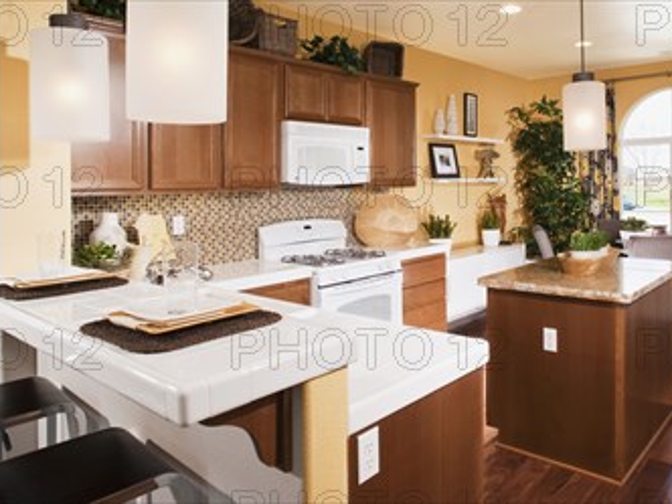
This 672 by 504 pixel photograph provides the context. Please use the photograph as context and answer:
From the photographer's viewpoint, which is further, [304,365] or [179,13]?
[179,13]

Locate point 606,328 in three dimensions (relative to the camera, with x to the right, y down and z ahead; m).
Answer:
(1.14, 0.33, 2.58)

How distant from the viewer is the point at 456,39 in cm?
500

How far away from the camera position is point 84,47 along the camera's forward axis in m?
1.92

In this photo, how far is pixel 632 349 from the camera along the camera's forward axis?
8.73ft

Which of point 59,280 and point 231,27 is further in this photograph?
point 231,27

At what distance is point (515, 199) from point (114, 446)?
224 inches

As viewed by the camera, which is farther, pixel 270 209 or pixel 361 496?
pixel 270 209

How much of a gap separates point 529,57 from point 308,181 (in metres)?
2.89

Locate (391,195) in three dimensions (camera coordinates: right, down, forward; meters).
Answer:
(0.44, -0.44, 5.00)

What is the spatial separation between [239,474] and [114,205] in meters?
2.30

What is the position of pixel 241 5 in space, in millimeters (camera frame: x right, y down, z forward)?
(-507, -1369, 3668)

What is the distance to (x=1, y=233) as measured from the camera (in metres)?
2.52

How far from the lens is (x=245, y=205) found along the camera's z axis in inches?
161

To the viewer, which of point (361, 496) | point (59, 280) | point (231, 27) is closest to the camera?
point (361, 496)

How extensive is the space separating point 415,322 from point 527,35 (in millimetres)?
2430

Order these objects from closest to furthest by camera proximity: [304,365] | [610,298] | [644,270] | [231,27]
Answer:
1. [304,365]
2. [610,298]
3. [644,270]
4. [231,27]

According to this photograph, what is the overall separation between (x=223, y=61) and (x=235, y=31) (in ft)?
7.77

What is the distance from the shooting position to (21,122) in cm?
253

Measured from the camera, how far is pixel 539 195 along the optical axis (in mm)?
6217

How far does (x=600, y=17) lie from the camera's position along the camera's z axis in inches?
171

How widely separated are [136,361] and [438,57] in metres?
4.88

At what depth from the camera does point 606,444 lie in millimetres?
2630
